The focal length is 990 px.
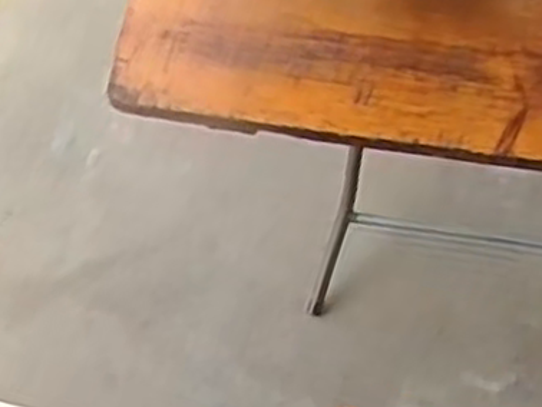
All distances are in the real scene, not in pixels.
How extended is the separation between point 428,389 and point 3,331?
26.14 inches

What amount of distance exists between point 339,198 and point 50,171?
484mm

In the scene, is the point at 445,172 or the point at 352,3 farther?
the point at 445,172

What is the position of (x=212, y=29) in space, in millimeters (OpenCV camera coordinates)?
(-63, -188, 1080)

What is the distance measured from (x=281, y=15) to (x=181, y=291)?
1.847 feet

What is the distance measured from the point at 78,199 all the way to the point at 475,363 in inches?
26.61

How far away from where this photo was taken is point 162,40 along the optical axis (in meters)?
1.08

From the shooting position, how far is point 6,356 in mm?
1529

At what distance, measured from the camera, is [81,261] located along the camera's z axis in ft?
5.12

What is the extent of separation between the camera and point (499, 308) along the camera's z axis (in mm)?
1442

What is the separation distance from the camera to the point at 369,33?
1.07 metres

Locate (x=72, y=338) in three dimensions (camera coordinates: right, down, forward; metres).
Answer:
(-0.303, 0.207, 1.490)

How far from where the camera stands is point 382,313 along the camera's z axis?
4.805 ft

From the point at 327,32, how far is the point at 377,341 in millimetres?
555

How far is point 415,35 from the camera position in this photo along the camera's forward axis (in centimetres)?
106.7

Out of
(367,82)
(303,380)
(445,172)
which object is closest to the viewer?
(367,82)

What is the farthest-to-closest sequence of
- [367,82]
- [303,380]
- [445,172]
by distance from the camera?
[445,172] > [303,380] > [367,82]

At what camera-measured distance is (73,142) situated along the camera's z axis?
5.368 ft

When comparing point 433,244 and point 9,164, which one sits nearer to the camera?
point 433,244

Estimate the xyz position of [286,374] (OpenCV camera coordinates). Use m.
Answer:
(0.022, 0.254, 1.451)

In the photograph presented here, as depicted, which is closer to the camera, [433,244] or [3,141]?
[433,244]

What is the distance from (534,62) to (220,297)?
63.9 cm

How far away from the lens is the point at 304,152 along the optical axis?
1541mm
